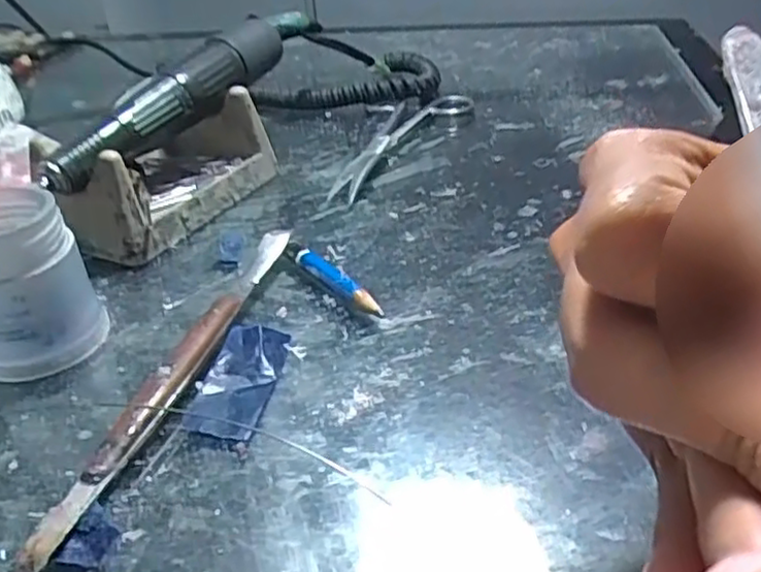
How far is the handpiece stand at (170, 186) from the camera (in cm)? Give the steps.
Endpoints: (73, 231), (267, 135)
Actual span ≈ 9.7 cm
Apparent span = √((267 − 73)² + (231 − 135)²) = 216 px
Focal length ≈ 740 px
Depth = focal length × actual span ÷ apparent span = 740 × 9.7 ÷ 216 = 33.2 cm
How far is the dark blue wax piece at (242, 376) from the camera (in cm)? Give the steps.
Endpoints: (265, 326), (212, 437)
Actual span ≈ 3.8 cm
Apparent span = √((265 − 212)² + (437 − 326)²) = 123 px
Depth = focal length × actual span ÷ apparent span = 740 × 3.8 ÷ 123 = 22.9 cm
